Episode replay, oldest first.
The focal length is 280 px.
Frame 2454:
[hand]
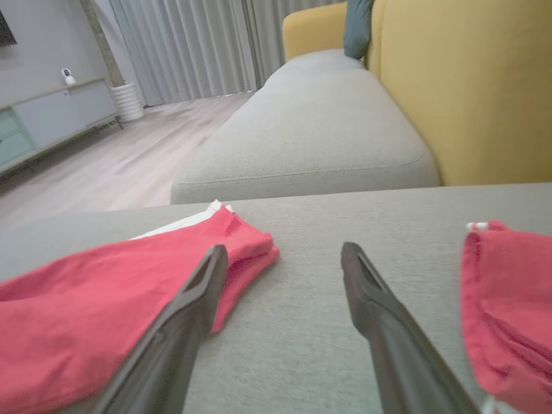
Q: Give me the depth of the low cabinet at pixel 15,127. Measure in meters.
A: 1.92 m
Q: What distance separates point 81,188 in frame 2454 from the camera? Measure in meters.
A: 1.67 m
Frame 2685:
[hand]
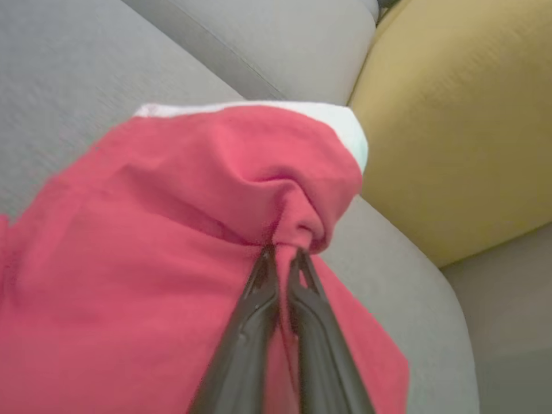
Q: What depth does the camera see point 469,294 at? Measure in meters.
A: 0.46 m
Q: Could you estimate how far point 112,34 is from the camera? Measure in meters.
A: 0.29 m
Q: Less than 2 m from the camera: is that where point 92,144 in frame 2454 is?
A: No
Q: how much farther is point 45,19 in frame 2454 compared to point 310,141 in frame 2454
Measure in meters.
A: 1.94 m
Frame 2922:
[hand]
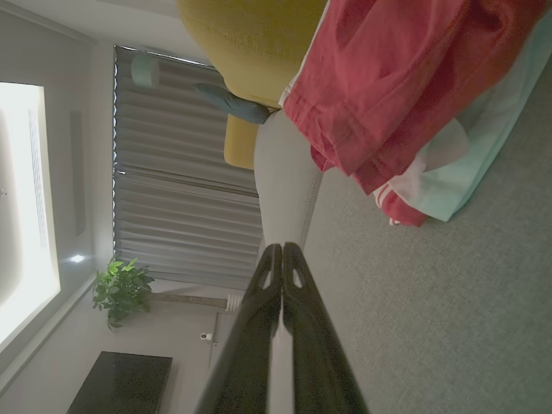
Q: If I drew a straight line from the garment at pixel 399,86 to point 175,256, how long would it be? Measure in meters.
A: 4.36 m
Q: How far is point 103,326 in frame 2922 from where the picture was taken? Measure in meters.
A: 3.12 m
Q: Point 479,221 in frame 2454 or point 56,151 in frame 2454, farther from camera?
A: Point 56,151 in frame 2454
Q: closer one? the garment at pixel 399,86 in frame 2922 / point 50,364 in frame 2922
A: The garment at pixel 399,86 in frame 2922
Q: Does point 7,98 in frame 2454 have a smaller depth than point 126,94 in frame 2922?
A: Yes
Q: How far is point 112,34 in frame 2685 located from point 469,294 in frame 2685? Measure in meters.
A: 0.61 m
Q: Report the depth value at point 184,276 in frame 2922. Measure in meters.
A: 4.25 m
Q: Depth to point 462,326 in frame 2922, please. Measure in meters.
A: 0.14 m
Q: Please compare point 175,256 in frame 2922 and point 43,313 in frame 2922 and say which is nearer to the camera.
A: Point 43,313 in frame 2922
